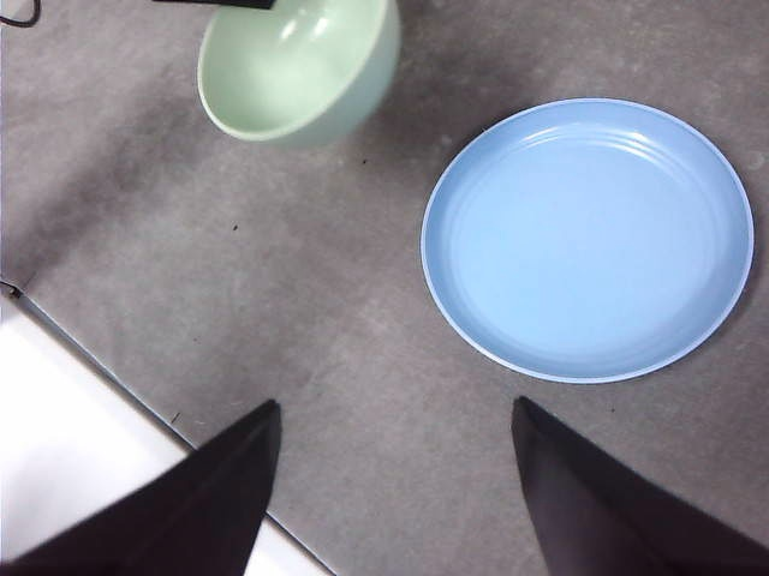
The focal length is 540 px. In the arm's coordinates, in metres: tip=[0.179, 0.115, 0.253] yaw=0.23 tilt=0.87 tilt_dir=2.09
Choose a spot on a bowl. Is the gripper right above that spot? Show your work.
Bowl: pixel (300, 72)
Going straight down, the gripper lands at: (514, 501)
Gap right in the image ≈ -0.112 m
Gap up in the image ≈ 0.272 m
Image right, in the arm's axes = (cos(yaw), sin(yaw)) = (cos(0.23), sin(0.23)) = (0.974, 0.228)
Image up, in the arm's axes = (-sin(yaw), cos(yaw)) = (-0.228, 0.974)
Move = gap right × image right + gap up × image up = -0.112 × (0.974, 0.228) + 0.272 × (-0.228, 0.974) = (-0.171, 0.239) m
Goal = tip + move = (0.179, 0.115) + (-0.171, 0.239) = (0.008, 0.354) m
Distance to move = √((-0.171)² + 0.239²) = 0.294 m
Lined up (within 0.02 m)? 0.294 ≥ 0.02, so no
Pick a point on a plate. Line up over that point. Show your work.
Plate: pixel (588, 239)
Going straight down, the gripper lands at: (514, 501)
Gap right in the image ≈ 0.064 m
Gap up in the image ≈ 0.162 m
Image right, in the arm's axes = (cos(yaw), sin(yaw)) = (cos(0.23), sin(0.23)) = (0.974, 0.228)
Image up, in the arm's axes = (-sin(yaw), cos(yaw)) = (-0.228, 0.974)
Move = gap right × image right + gap up × image up = 0.064 × (0.974, 0.228) + 0.162 × (-0.228, 0.974) = (0.025, 0.172) m
Goal = tip + move = (0.179, 0.115) + (0.025, 0.172) = (0.204, 0.287) m
Distance to move = √(0.025² + 0.172²) = 0.174 m
Lined up before the move (within 0.02 m)? 0.174 ≥ 0.02, so no
